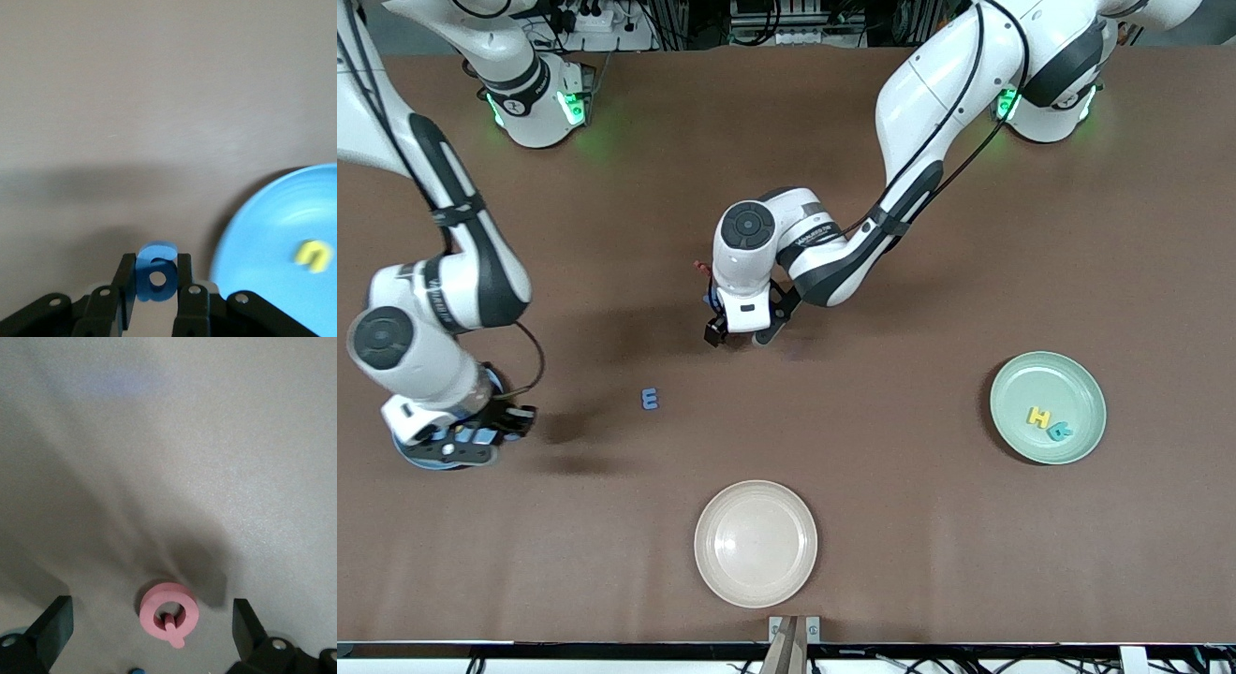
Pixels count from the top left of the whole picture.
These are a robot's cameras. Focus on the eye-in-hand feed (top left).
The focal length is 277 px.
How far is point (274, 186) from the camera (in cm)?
21.6
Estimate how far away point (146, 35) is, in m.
0.24
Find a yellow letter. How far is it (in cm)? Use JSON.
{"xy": [312, 256], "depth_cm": 23.1}
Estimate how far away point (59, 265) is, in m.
0.23
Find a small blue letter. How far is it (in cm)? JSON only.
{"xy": [155, 270], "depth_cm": 14.5}
